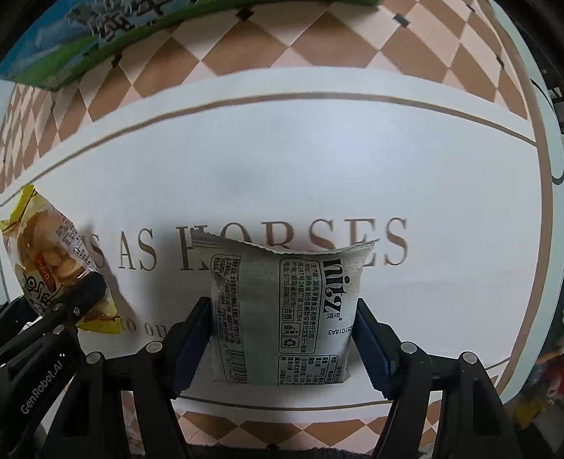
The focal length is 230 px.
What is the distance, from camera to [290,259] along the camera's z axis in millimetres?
98

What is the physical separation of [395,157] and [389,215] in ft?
0.10

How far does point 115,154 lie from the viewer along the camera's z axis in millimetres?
119

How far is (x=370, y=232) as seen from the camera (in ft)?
0.37

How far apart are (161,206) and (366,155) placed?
118mm

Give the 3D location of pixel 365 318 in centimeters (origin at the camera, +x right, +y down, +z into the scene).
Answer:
(3.7, 3.9, 9.0)

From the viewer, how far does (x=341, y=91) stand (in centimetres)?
10.6

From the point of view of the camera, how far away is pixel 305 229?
11.6 centimetres

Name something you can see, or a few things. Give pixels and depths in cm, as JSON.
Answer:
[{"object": "tablecloth", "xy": [320, 167], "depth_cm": 11.2}, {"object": "grey-white snack packet", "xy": [282, 316], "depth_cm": 9.3}]

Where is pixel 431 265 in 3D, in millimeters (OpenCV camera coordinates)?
(87, 20, 112)

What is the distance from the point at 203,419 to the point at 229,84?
0.836 ft

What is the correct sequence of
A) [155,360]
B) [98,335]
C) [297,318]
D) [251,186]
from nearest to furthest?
[155,360] < [297,318] < [251,186] < [98,335]

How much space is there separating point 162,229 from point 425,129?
0.17m

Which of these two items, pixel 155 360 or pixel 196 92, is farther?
pixel 196 92

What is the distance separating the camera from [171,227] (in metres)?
0.12

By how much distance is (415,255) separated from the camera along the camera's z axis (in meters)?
0.11

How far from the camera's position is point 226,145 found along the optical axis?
0.11 m

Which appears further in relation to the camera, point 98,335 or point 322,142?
point 98,335
